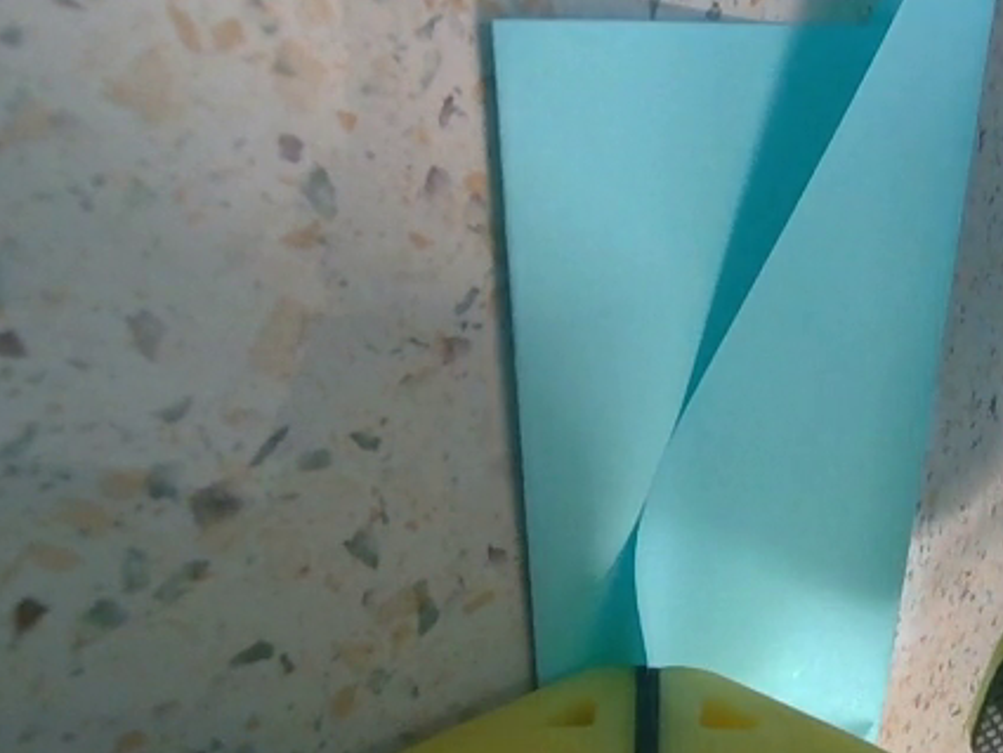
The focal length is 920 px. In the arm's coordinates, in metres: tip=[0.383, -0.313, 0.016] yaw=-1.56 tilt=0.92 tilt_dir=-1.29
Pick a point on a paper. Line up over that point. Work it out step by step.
Paper: at (735, 197)
Spot straight below the gripper: (608, 696)
Offset right in the image ≈ 0.017 m
Offset up in the image ≈ 0.051 m
Image right, in the arm's axes = (cos(yaw), sin(yaw)) = (cos(-1.56), sin(-1.56)) = (0.011, -1.000)
Image up, in the arm's axes = (-sin(yaw), cos(yaw)) = (1.000, 0.011)
Move = offset right × image right + offset up × image up = 0.017 × (0.011, -1.000) + 0.051 × (1.000, 0.011) = (0.051, -0.016) m
New position = tip + move = (0.383, -0.313) + (0.051, -0.016) = (0.434, -0.329) m
Distance to move = √(0.051² + (-0.016)²) = 0.053 m
Lined up already (within 0.02 m)? 0.053 ≥ 0.02, so no
